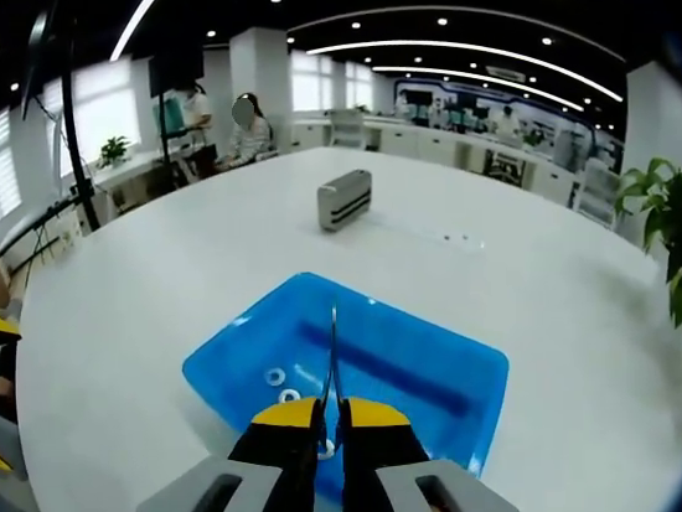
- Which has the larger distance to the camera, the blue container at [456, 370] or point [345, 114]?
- Point [345, 114].
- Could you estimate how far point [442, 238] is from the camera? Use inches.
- 14.7 inches.
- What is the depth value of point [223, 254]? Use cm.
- 33.1 centimeters.
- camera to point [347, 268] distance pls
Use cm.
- 30.5 centimeters.
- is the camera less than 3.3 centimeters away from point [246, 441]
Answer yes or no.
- No.
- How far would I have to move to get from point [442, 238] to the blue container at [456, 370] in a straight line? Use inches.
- 9.9 inches.
